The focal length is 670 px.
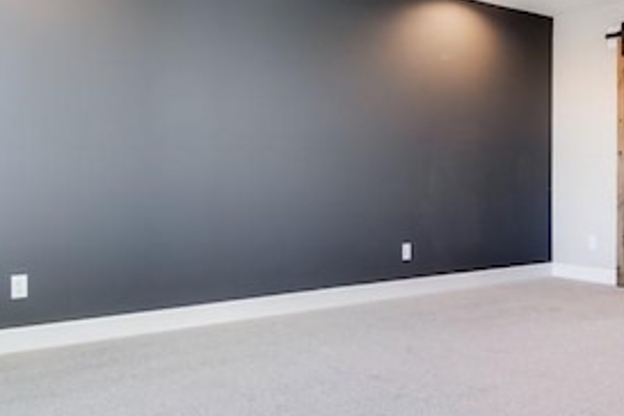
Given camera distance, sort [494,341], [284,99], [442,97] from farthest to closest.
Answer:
[442,97] → [284,99] → [494,341]

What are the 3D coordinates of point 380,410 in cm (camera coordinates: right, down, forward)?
(28, 81, 274)

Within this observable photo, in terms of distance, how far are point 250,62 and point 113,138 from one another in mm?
1053

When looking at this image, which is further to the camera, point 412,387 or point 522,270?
point 522,270

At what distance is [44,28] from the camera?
3.75m

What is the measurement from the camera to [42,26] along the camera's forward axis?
3.74m

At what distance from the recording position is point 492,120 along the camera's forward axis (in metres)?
5.73

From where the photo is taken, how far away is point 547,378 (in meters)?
3.11

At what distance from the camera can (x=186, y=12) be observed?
4195 millimetres

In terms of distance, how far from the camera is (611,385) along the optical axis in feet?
9.82

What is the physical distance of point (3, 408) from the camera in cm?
283

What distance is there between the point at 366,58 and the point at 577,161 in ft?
7.78

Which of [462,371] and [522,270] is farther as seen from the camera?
[522,270]

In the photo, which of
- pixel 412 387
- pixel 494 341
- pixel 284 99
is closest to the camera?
pixel 412 387

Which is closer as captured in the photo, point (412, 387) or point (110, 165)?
point (412, 387)

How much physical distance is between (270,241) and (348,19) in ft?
5.68

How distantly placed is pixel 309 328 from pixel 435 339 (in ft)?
2.60

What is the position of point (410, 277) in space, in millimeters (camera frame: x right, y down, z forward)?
(784, 540, 5251)

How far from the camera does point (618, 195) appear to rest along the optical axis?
5670 millimetres

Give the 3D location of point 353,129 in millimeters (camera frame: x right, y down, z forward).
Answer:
(316, -590, 4927)

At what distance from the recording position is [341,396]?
291 cm

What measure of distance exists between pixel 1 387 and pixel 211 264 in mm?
1523

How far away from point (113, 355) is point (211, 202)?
1.16 m
